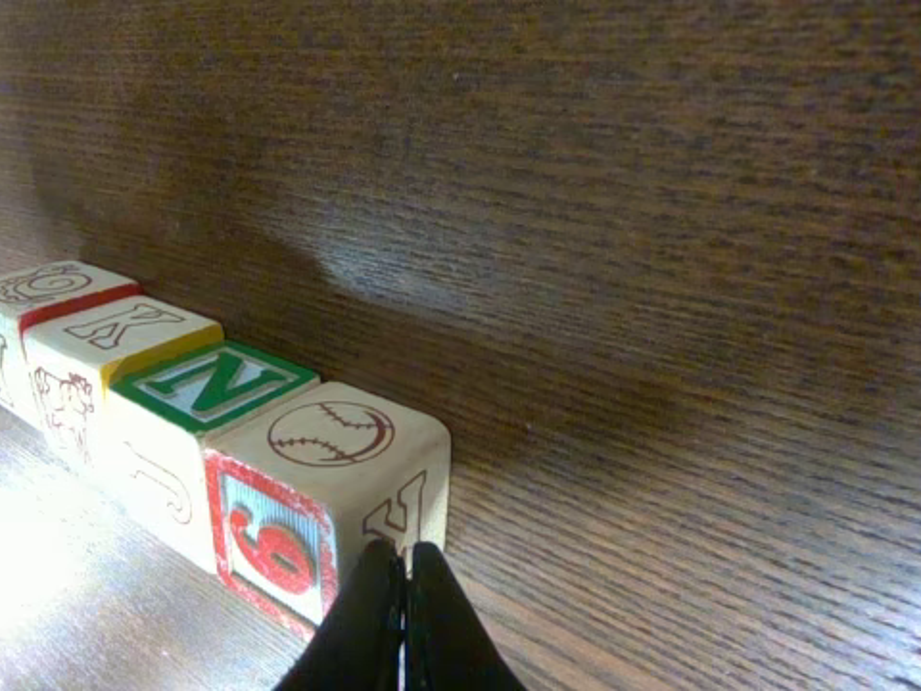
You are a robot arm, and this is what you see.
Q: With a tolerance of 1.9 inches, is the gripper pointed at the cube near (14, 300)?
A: no
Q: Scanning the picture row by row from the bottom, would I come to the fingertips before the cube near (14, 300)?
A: yes
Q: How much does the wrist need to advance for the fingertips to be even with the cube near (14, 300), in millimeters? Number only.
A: 58
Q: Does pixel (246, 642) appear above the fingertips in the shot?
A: no
